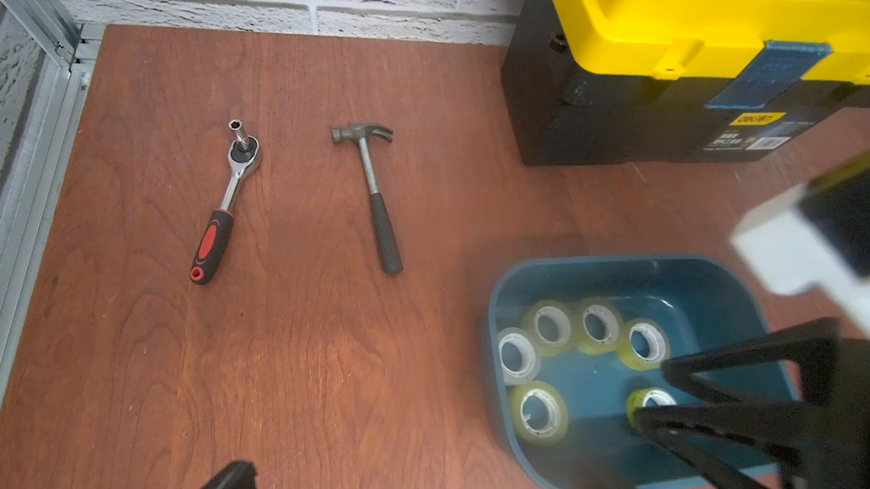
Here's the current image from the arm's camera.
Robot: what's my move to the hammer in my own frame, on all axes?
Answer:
Left by 0.067 m / up by 0.053 m / forward by 0.334 m
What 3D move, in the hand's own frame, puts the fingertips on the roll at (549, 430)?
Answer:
Right by 0.113 m / down by 0.151 m / forward by 0.139 m
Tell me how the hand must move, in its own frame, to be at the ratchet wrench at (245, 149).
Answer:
Left by 0.175 m / up by 0.042 m / forward by 0.300 m
